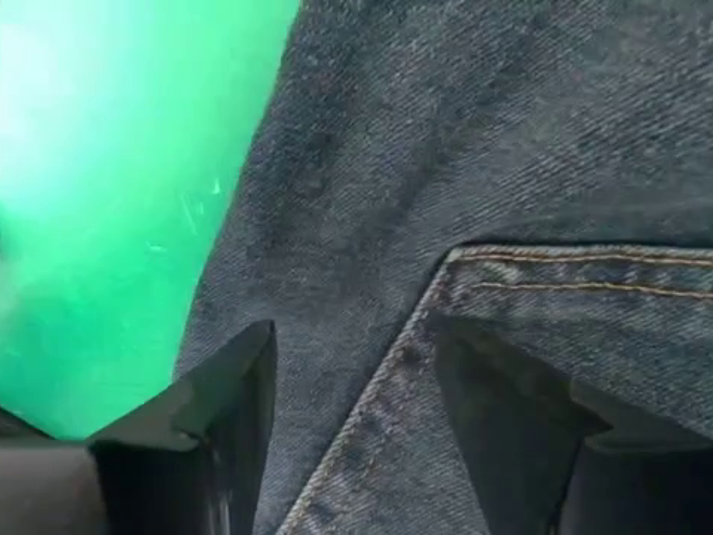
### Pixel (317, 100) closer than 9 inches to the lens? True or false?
True.

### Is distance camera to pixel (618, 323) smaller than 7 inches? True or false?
True.

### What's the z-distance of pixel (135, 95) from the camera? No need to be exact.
4 inches.

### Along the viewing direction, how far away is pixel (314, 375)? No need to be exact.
5 inches.

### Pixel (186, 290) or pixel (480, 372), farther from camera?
Pixel (186, 290).

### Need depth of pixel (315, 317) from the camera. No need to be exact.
5 inches.

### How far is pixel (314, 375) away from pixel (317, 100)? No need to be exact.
3 inches.

